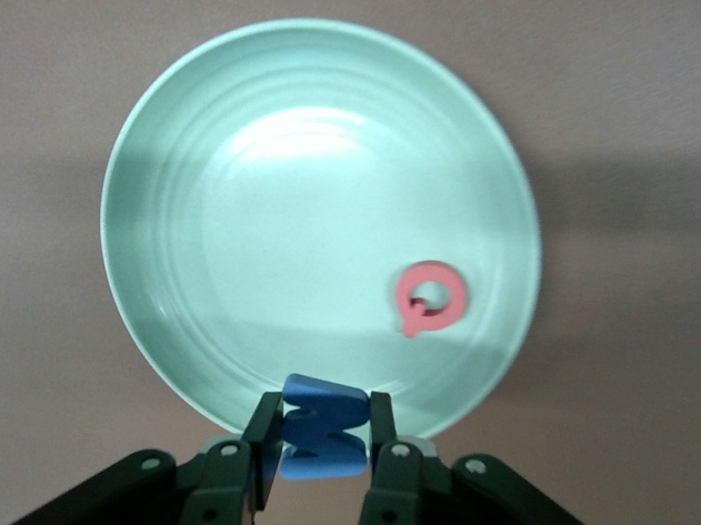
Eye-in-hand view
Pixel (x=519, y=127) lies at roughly 18 centimeters from the camera.
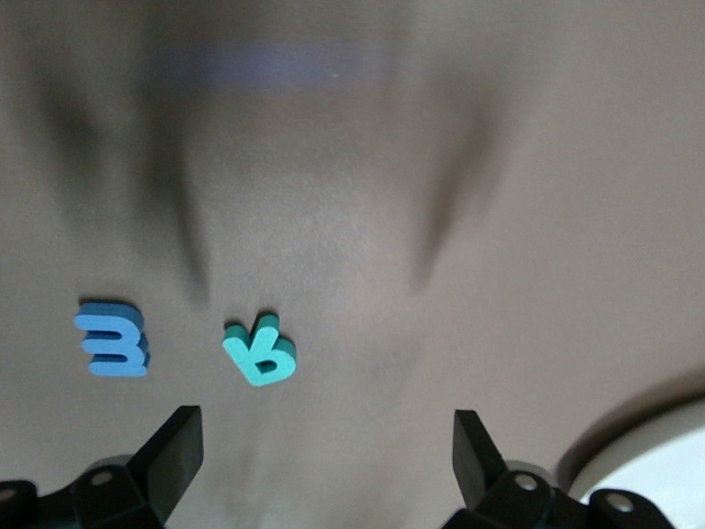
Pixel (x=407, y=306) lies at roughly 19 centimeters from the camera.
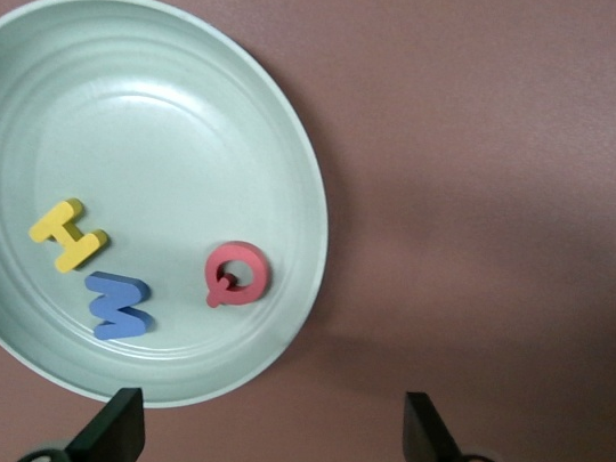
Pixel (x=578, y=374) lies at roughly 24 centimeters from the camera.
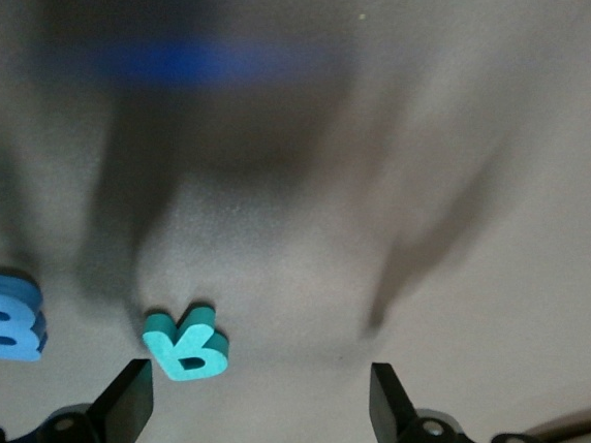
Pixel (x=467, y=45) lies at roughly 9 centimeters from the camera.
